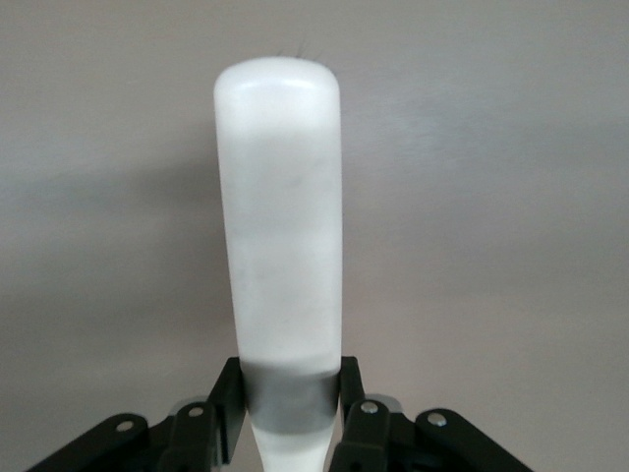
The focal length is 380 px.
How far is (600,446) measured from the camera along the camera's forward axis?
0.34 m

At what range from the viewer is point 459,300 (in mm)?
304

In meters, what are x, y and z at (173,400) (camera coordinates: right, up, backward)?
(-0.119, -0.135, -0.314)

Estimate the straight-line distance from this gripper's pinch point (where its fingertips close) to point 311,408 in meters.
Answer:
0.03

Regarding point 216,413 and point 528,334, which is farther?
point 528,334

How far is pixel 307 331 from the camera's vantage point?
12.9 cm

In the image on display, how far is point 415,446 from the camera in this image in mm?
105

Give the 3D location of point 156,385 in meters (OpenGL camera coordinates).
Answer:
(-0.132, -0.122, -0.311)

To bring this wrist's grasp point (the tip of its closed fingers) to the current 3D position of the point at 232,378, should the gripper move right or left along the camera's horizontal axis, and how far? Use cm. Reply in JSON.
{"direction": "left", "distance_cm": 2.0}

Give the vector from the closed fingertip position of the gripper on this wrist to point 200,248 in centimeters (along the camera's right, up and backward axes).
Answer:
(-7.8, 5.2, -12.5)

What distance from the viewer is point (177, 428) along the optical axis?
0.11 metres

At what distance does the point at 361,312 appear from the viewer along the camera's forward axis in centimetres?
30.3

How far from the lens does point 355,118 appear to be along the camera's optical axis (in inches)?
10.74

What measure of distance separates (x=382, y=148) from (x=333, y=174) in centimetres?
16.5

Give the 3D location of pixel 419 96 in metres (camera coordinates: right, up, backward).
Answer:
(0.073, 0.101, -0.271)

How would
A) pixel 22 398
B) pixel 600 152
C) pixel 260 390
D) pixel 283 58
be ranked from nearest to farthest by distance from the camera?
pixel 283 58
pixel 260 390
pixel 600 152
pixel 22 398

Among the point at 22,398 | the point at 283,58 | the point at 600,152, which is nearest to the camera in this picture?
the point at 283,58

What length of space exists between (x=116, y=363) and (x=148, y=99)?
207 mm

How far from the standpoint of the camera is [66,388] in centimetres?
30.8

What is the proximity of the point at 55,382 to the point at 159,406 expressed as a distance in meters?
0.09

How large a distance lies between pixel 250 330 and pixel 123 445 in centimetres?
4.8

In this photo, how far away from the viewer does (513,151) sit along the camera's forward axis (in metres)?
0.28

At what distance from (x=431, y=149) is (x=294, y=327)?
20.1 cm

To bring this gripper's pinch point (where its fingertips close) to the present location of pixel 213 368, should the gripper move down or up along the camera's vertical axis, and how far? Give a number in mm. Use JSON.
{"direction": "down", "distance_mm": 47}

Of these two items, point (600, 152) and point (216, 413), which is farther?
point (600, 152)

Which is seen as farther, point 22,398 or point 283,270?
point 22,398

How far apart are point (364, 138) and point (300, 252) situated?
0.579 feet
